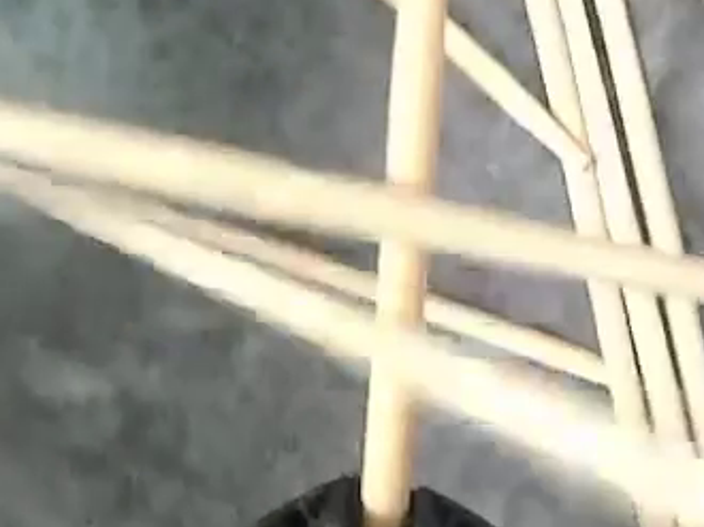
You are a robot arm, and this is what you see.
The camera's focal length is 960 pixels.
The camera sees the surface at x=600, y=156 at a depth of 18.3 centimeters.
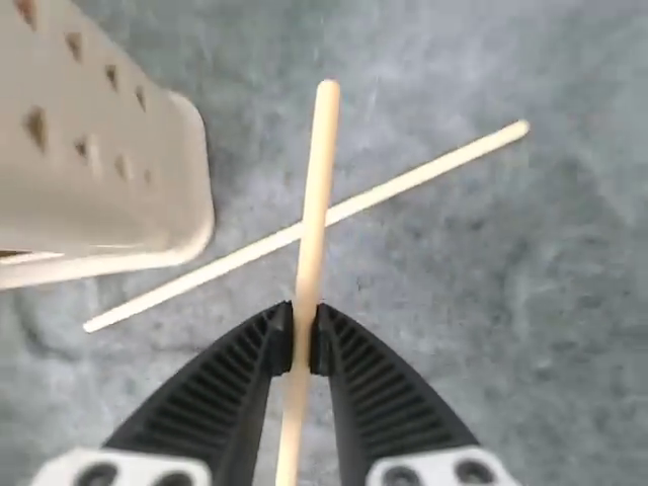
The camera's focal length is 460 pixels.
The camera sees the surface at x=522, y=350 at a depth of 17.3 centimeters.
